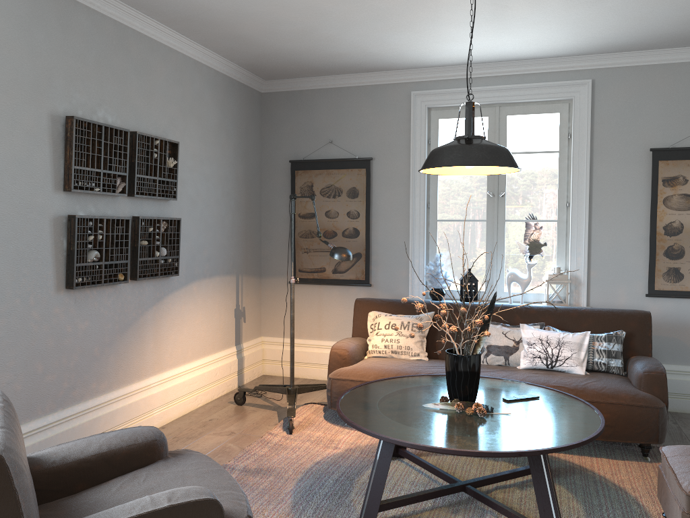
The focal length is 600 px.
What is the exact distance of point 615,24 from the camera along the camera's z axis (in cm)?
395

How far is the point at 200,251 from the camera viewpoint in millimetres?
4655

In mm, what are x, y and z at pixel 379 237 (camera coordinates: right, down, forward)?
(307, -154, 5294)

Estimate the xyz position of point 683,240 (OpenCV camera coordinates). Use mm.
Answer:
(2553, -110, 4506)

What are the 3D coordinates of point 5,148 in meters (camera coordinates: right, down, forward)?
(-1.68, -0.53, 2.95)

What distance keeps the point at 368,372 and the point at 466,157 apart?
1825 mm

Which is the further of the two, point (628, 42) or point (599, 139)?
point (599, 139)

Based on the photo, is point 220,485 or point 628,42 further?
point 628,42

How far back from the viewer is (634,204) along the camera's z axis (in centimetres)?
464

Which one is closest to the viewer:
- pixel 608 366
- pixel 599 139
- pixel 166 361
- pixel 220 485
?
pixel 220 485

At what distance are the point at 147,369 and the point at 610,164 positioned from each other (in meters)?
3.78

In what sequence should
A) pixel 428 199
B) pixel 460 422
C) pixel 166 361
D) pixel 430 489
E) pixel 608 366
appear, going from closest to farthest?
pixel 460 422 < pixel 430 489 < pixel 608 366 < pixel 166 361 < pixel 428 199

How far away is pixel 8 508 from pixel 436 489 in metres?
1.98

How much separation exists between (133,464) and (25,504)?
2.39 ft

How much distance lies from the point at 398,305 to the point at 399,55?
196 centimetres

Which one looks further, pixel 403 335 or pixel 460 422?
pixel 403 335

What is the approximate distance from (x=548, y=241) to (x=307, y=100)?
2.45m

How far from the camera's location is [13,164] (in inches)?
118

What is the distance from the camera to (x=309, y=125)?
5.46 metres

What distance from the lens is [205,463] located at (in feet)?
7.68

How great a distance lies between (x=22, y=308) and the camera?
3.07 metres

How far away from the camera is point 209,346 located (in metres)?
4.80

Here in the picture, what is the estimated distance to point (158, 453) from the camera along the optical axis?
7.80 ft
